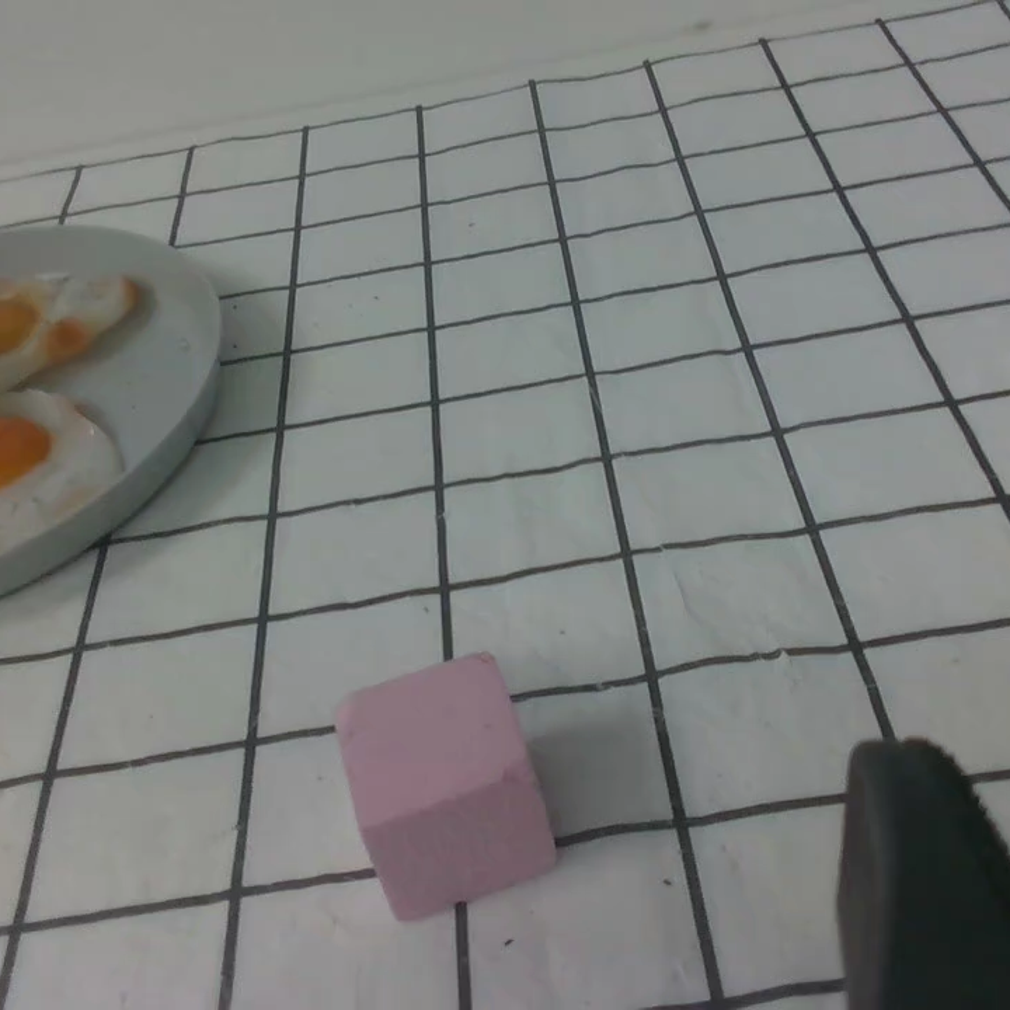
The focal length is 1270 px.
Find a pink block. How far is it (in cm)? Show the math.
Pixel: (453, 822)
Endpoints: (405, 675), (478, 895)
Span in the image = sqrt((478 - 405)^2 + (895 - 675)^2) = 232 px
Actual span ≈ 4.7 cm
Depth = focal length * actual span / span in the image = 1270 * 4.7 / 232 = 25.7 cm
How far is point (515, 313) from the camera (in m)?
0.412
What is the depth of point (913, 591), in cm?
30.4
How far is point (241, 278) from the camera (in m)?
0.453
